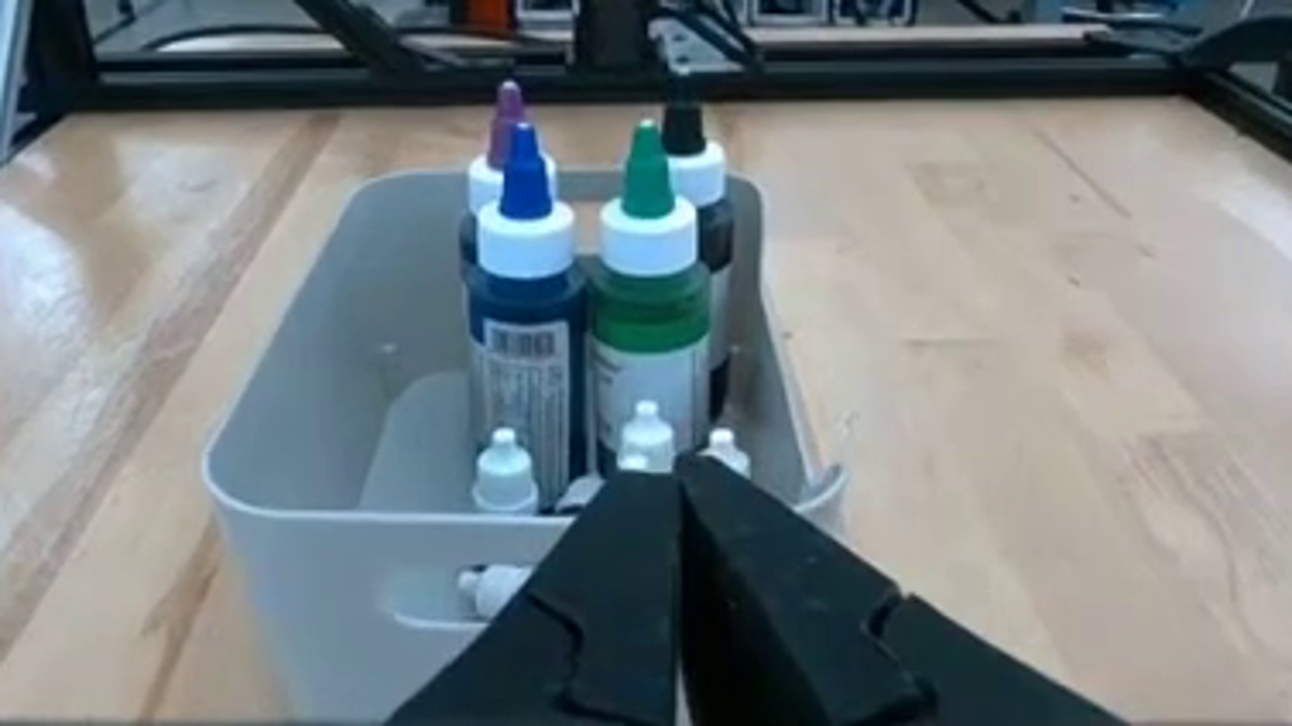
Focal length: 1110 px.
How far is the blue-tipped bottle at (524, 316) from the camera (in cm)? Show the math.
Real span ≈ 3.3 cm
Edges: (471, 316), (587, 316)
Span in pixels = 587 − 471 = 116 px
Distance from the camera = focal length × real span / span in pixels = 1110 × 3.3 / 116 = 31.6 cm
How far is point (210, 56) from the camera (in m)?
0.756
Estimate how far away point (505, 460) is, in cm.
30.0
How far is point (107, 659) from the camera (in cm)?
29.9
